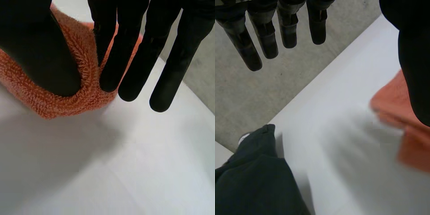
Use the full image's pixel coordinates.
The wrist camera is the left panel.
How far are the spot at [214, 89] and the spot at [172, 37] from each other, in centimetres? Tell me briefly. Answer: Best guess: 22.9 cm.
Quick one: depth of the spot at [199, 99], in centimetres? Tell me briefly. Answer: Looks like 59.6 cm.
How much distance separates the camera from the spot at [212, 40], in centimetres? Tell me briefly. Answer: Depth: 55.3 cm.
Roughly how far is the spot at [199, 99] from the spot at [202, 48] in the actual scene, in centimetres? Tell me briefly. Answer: Estimated: 16.5 cm.
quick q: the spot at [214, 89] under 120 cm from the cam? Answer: Yes
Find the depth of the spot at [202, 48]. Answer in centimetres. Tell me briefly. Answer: 57.3 cm, roughly.
